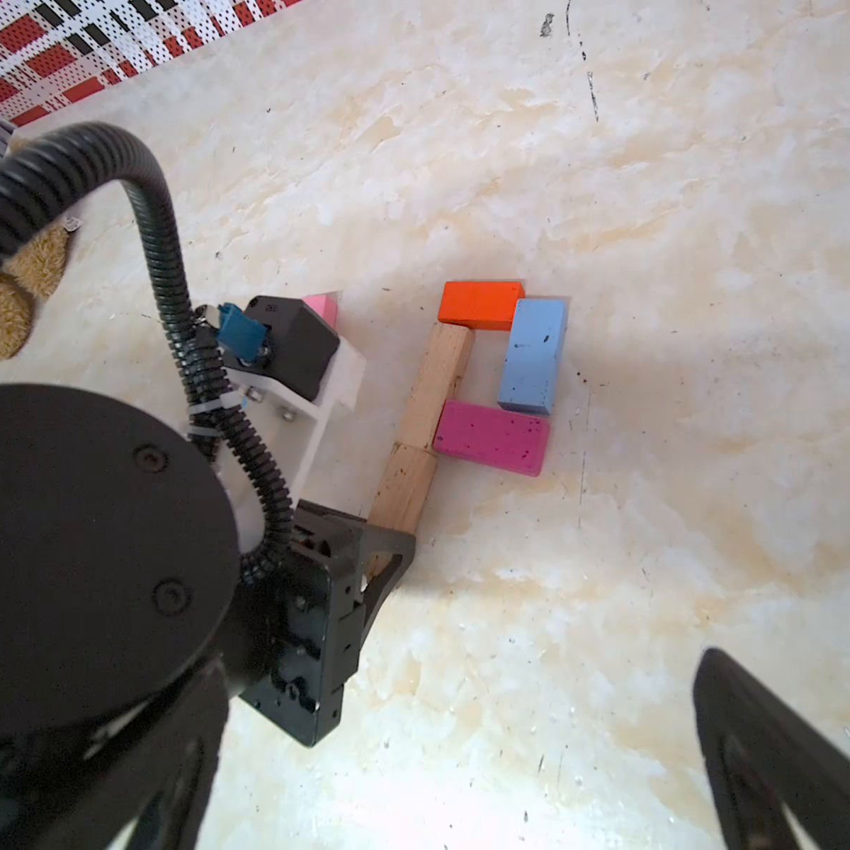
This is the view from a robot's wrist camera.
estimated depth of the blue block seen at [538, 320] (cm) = 27.3
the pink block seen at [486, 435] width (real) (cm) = 3.0
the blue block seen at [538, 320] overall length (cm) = 6.4
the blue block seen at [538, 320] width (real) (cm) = 3.0
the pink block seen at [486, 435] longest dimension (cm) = 6.2
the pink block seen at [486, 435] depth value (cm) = 26.4
